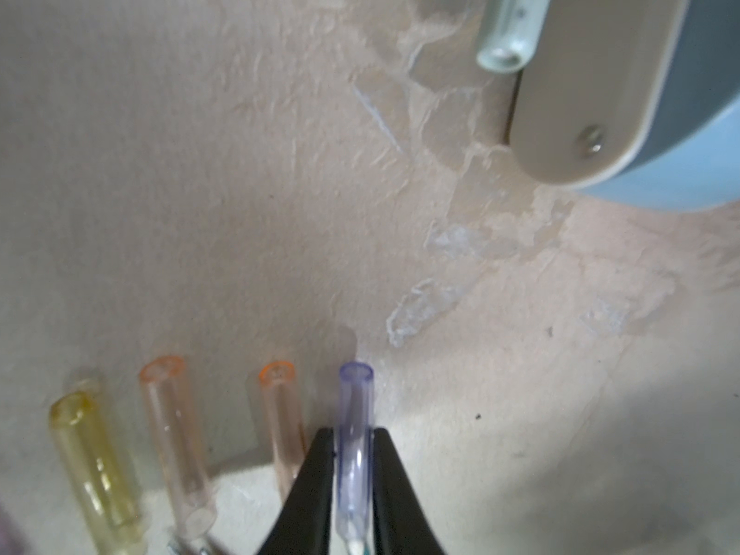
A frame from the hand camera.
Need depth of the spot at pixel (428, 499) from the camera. Its depth is about 4.6 in.
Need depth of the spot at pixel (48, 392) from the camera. Its depth is about 2.8 in.
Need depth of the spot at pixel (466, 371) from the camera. Its depth is about 4.2 in.
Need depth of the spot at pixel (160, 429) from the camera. Its depth is about 3.2 in.
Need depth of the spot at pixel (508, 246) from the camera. Its depth is about 3.9 in.
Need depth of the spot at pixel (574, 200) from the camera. Its depth is about 4.0 in.
